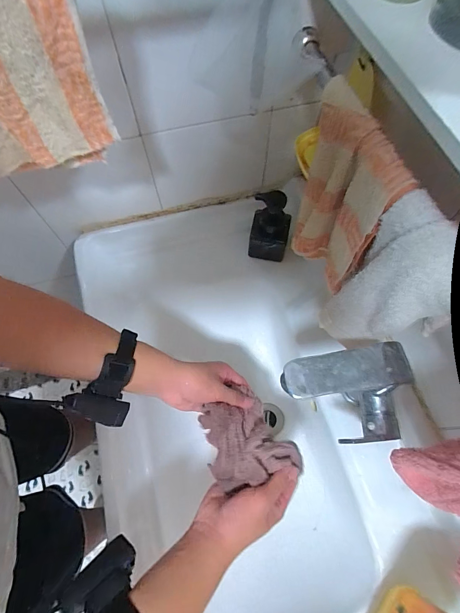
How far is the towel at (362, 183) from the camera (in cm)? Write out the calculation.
Edge pixels: (371, 114), (332, 293)
Real size ≈ 21.1 cm
Apparent size = √((371 - 332)² + (293 - 114)²) = 183 px
Focal length ≈ 310 px
Distance = focal length × real size / apparent size = 310 × 21.1 / 183 = 35.7 cm
